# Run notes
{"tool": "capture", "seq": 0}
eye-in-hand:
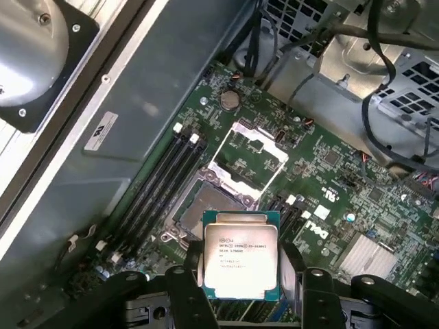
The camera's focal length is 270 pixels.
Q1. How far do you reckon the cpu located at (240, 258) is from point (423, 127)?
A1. 0.262 m

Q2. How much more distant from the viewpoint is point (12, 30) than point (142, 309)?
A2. 0.162 m

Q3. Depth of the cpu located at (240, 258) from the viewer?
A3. 0.154 m

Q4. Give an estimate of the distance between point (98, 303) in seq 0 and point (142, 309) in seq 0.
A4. 0.017 m

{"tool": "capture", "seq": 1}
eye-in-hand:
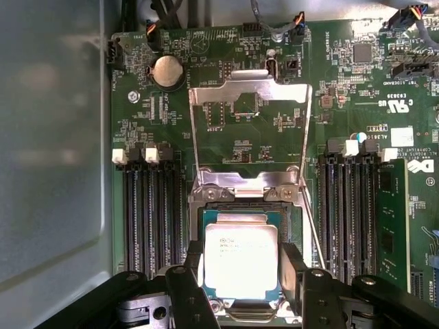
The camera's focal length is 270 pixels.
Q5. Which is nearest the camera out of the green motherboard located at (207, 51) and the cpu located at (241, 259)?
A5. the cpu

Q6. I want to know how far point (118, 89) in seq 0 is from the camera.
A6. 0.166 m

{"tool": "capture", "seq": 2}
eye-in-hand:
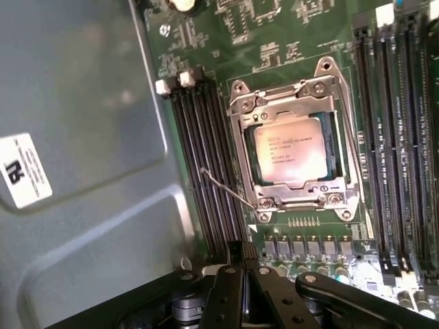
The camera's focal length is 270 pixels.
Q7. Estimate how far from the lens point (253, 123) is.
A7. 0.176 m

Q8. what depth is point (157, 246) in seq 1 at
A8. 0.173 m

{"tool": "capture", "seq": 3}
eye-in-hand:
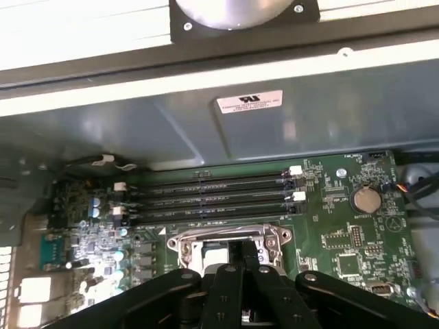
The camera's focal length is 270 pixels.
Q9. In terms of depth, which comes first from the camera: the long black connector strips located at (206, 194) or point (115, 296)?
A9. point (115, 296)

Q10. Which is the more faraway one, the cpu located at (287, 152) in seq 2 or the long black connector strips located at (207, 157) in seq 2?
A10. the long black connector strips

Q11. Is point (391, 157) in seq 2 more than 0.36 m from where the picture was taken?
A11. no

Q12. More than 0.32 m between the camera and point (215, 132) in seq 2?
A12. no

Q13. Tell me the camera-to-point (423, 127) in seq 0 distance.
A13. 0.286 m

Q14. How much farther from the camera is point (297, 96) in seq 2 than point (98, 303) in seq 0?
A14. 0.078 m

